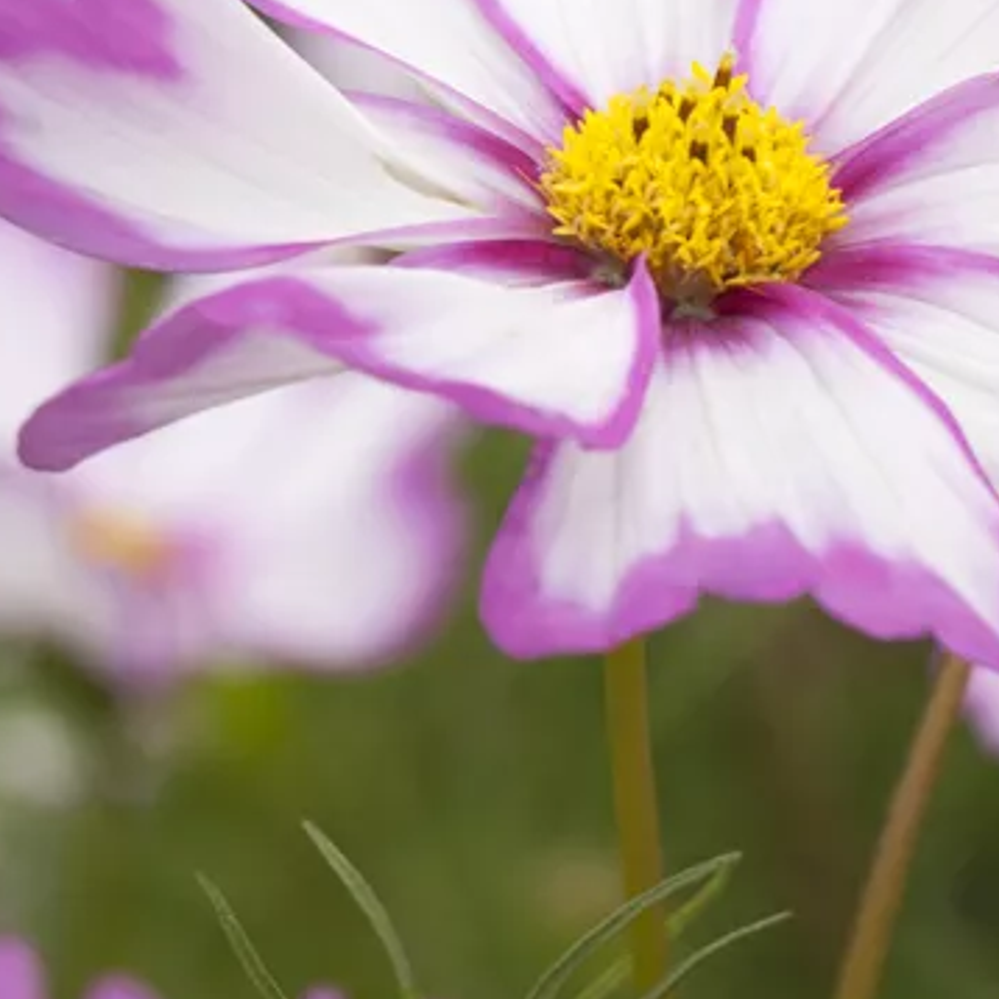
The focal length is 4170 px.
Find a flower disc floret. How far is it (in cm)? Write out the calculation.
Pixel: (693, 188)
Edges: (548, 160), (841, 213)
Size in the image = √((841 − 548)² + (213 − 160)²) = 298 px
True size ≈ 1.4 cm
Distance from the camera = focal length × true size / size in the image = 4170 × 1.4 / 298 = 19.6 cm
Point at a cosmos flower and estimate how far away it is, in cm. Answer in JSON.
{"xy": [779, 140], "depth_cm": 19.9}
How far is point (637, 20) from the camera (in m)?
0.20
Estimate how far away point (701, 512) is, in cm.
16.9
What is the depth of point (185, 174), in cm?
17.8
